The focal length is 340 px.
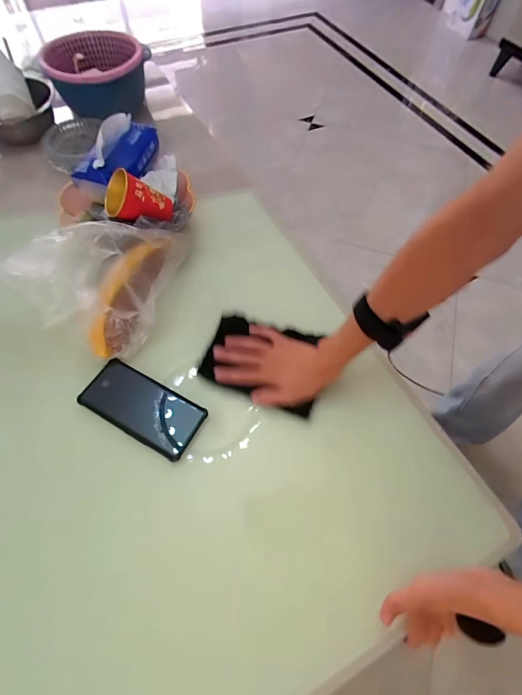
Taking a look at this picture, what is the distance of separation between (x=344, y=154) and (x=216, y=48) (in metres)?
1.395

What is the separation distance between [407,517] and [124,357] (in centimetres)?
54.1

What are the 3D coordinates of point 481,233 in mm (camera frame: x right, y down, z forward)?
(188, -96, 287)

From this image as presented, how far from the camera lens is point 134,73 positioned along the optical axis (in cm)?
73.6

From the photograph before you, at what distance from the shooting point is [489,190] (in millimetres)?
262

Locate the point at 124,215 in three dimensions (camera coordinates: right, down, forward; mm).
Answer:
(-211, -205, 530)

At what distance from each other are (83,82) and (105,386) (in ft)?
2.228

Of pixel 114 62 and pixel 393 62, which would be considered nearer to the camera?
pixel 114 62

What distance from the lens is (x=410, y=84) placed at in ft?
6.178

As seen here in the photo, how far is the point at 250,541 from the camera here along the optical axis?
1.874 ft

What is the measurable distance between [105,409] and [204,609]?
1.064 ft

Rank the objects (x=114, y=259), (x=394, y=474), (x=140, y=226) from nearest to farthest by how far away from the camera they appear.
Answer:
(x=114, y=259) < (x=140, y=226) < (x=394, y=474)

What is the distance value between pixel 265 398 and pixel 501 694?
812 millimetres

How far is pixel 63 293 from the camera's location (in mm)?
442

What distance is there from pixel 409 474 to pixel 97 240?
0.627m

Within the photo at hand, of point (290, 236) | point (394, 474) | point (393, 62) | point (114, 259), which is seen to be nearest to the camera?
point (114, 259)

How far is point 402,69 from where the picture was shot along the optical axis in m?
1.881

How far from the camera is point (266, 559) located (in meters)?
0.556

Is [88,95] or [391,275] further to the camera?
[88,95]

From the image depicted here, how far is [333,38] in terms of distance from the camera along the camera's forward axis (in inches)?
79.77

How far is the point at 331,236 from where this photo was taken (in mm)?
1208

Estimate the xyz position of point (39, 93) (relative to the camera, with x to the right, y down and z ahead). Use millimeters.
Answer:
(-489, -560, 756)

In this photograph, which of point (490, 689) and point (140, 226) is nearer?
point (140, 226)
